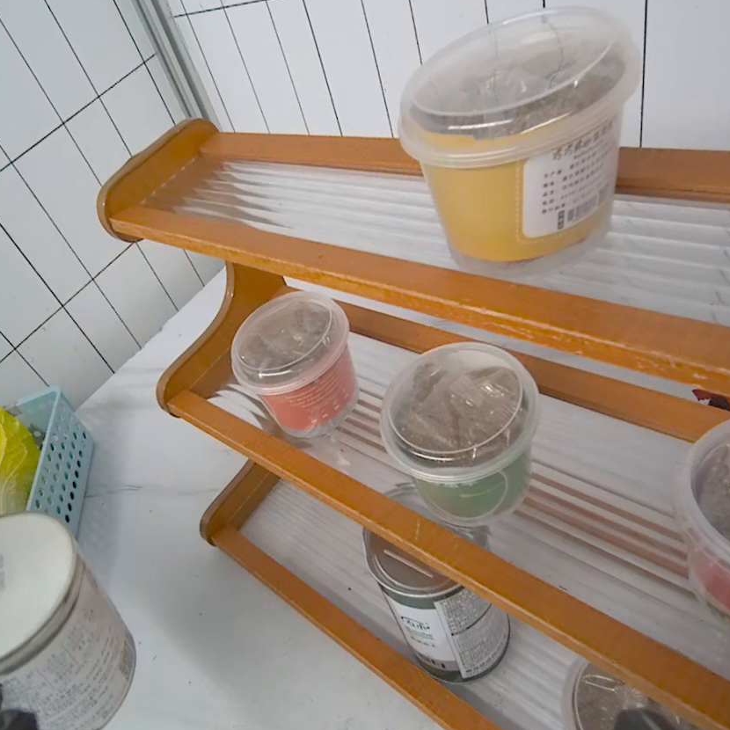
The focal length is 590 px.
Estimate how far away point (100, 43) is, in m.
0.759
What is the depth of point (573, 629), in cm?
26.8
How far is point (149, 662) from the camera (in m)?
0.519
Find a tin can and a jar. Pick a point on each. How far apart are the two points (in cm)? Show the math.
Tin can: at (9, 615), depth ≈ 27.7 cm
Jar: at (514, 102), depth ≈ 18.3 cm
Difference in the image plane ≈ 27.4 cm
Depth difference = 27.7 - 18.3 = 9.4 cm
Total distance = sqrt(difference in the image plane^2 + depth difference^2) = sqrt(27.4^2 + 9.4^2) = 29.0 cm
